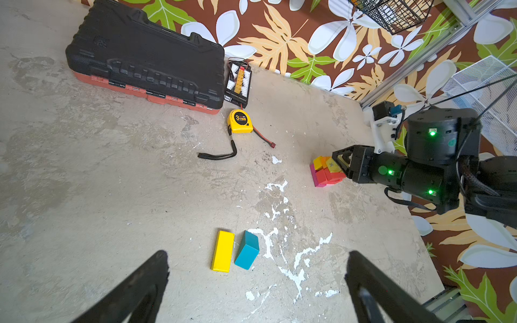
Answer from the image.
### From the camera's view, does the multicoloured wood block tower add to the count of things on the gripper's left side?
No.

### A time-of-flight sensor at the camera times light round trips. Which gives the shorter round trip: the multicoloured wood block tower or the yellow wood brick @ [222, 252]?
The yellow wood brick.

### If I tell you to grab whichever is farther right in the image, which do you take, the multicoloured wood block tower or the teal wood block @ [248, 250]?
The multicoloured wood block tower.

